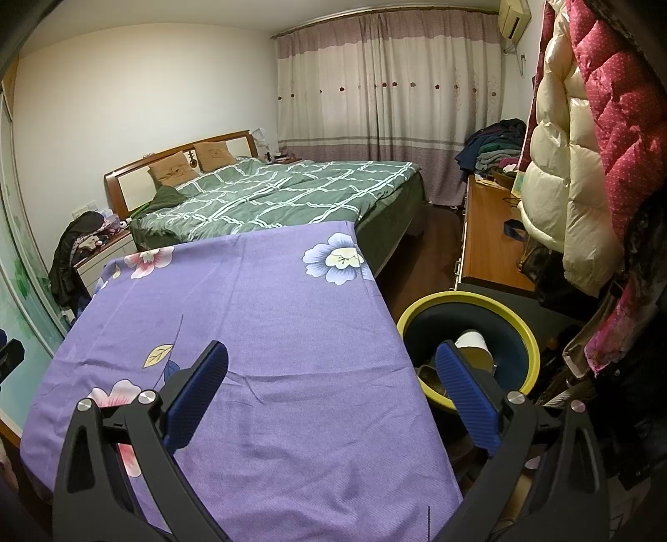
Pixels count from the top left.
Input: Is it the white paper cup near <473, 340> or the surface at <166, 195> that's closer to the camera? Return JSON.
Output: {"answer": "white paper cup near <473, 340>"}
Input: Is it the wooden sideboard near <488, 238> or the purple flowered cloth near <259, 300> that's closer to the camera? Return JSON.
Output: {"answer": "purple flowered cloth"}
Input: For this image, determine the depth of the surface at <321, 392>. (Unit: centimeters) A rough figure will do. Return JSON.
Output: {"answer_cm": 23}
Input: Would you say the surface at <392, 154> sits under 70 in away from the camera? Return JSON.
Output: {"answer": false}
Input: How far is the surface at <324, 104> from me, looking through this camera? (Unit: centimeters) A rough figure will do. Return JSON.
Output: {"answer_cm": 285}
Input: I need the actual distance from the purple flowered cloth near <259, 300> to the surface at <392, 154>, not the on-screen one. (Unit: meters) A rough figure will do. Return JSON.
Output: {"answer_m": 2.97}
